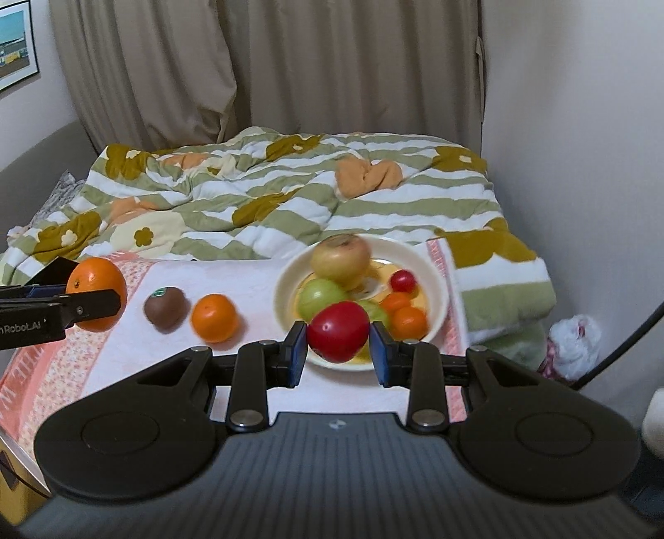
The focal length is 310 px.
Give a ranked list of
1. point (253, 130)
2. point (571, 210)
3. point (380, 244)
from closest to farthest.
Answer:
point (380, 244)
point (571, 210)
point (253, 130)

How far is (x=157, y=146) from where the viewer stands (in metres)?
1.375

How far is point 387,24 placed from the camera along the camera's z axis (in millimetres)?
1041

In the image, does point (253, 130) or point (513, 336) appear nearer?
point (513, 336)

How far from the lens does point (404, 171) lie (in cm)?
96.0

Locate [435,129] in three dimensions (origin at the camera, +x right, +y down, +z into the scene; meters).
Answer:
(0.489, -0.619, 1.383)

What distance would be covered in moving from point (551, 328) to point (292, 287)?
24.69 inches

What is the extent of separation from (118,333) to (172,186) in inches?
32.18

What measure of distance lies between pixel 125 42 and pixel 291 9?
84.1 cm

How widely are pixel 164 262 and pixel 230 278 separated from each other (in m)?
0.151

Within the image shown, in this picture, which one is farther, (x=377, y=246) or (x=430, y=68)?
(x=430, y=68)

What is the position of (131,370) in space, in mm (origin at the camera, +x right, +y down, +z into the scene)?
(-259, 147, 311)

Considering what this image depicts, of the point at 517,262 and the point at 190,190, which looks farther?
the point at 190,190

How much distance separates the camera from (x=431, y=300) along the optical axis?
348 mm

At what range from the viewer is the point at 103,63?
1047mm

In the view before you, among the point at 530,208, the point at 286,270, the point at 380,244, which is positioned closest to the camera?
the point at 286,270

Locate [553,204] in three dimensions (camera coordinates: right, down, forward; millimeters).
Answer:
(623, -146, 720)

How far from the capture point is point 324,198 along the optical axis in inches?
33.66

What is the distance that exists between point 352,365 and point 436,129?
4.614 feet

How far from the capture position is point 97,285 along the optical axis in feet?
0.538

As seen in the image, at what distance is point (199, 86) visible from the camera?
116.2cm

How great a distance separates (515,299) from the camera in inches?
18.86

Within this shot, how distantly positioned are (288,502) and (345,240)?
1.082ft
